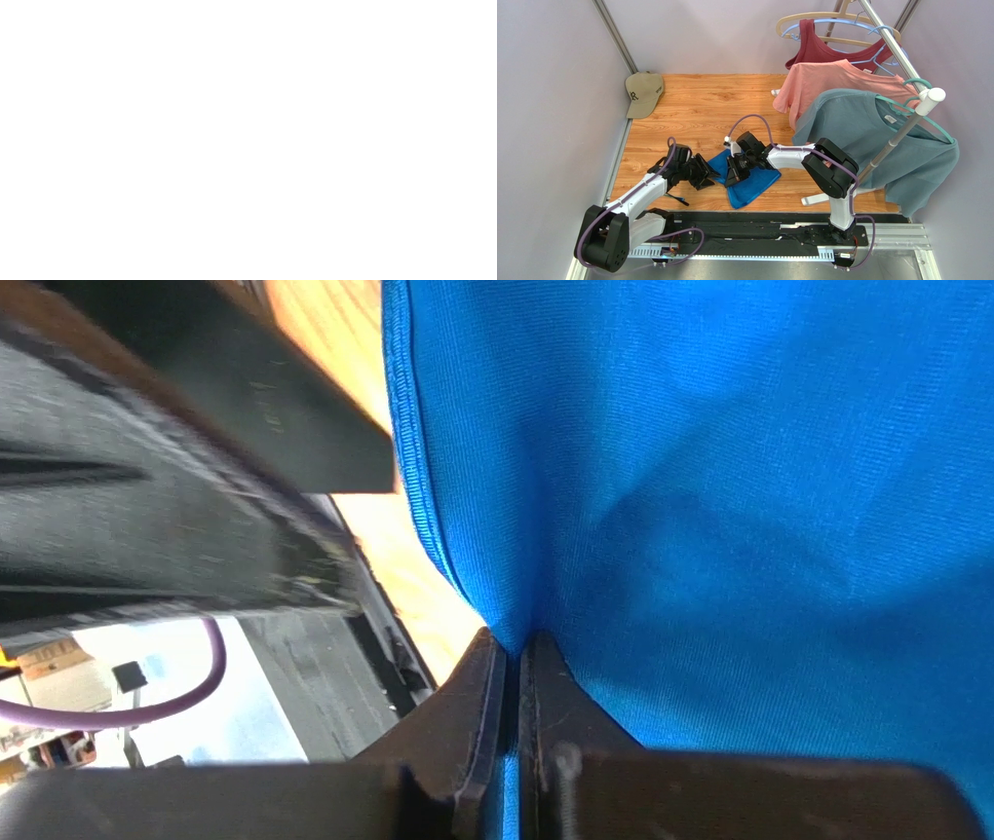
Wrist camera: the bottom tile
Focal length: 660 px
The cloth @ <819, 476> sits 10.3 cm from the camera.
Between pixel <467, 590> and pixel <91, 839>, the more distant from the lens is pixel <467, 590>.
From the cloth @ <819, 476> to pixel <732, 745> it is 5.4 cm.
